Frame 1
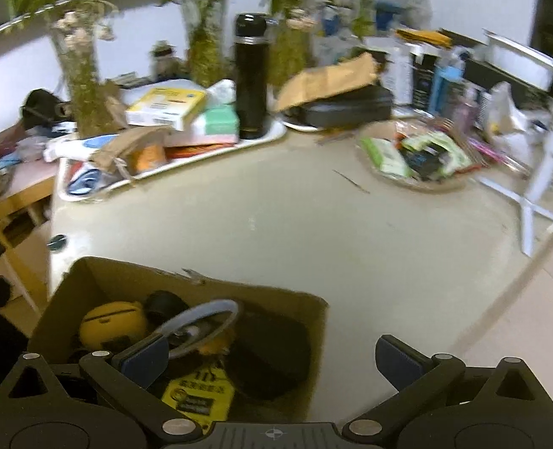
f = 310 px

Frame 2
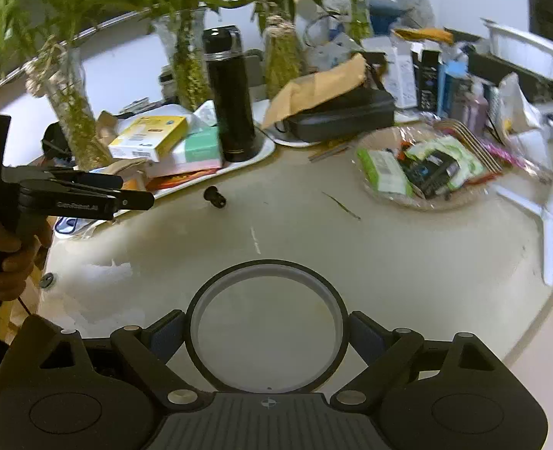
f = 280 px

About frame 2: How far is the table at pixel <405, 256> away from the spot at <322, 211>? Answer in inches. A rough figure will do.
Around 5 in.

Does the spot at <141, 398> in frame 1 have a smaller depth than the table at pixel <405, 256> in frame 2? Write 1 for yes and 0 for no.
1

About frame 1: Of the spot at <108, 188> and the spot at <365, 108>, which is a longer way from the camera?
The spot at <365, 108>.

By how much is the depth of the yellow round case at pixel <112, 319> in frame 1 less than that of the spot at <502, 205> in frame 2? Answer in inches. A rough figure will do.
4 in.

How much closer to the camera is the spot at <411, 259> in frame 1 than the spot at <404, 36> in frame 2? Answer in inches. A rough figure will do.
11 in.

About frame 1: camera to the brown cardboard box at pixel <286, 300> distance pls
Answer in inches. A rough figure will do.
Around 10 in.

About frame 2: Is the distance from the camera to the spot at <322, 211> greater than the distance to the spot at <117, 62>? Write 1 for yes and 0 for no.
0

